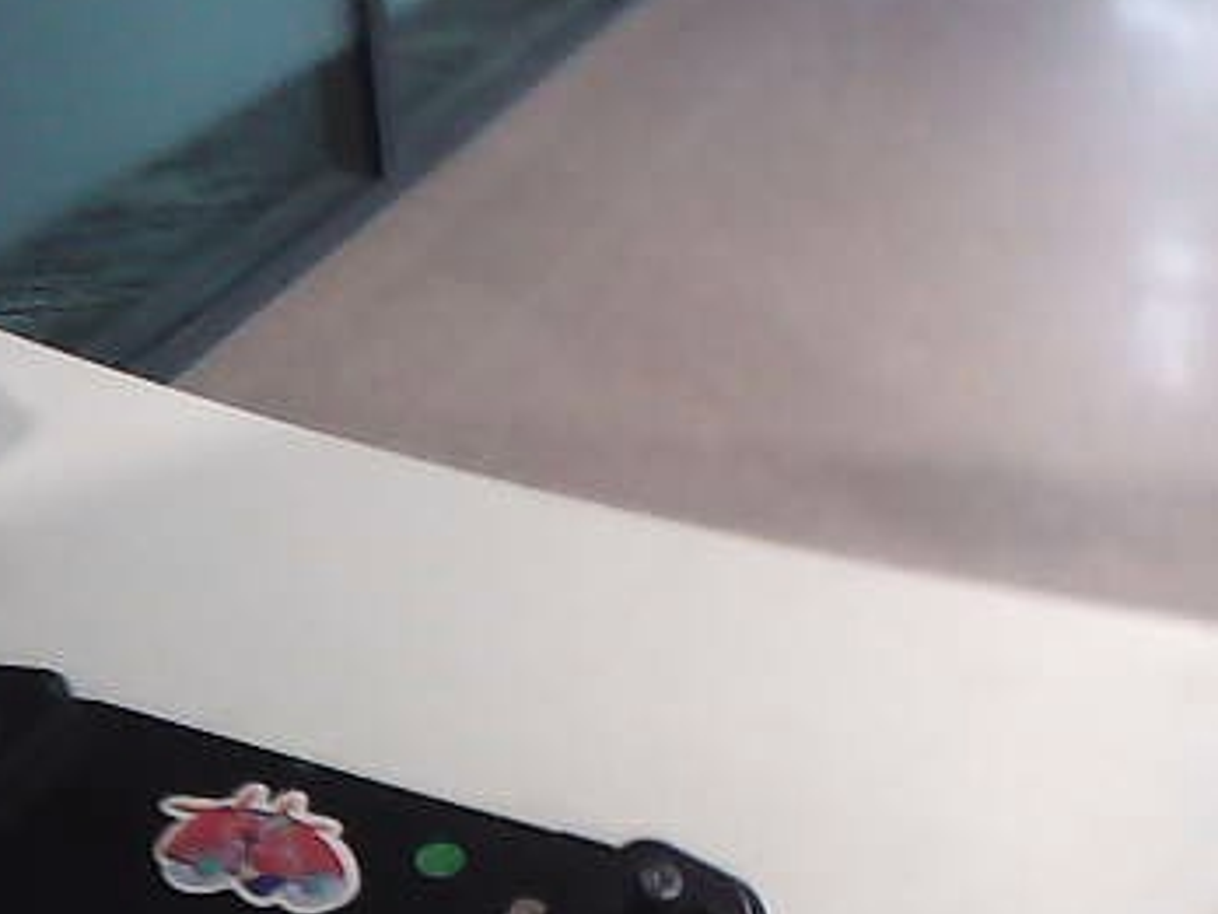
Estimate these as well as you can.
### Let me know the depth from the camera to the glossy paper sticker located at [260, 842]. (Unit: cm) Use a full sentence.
Along the camera's viewing axis, the glossy paper sticker located at [260, 842] is 33.5 centimetres out.

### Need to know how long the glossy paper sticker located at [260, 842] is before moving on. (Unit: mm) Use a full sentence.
Measured along its longest side, the glossy paper sticker located at [260, 842] is about 41 millimetres.

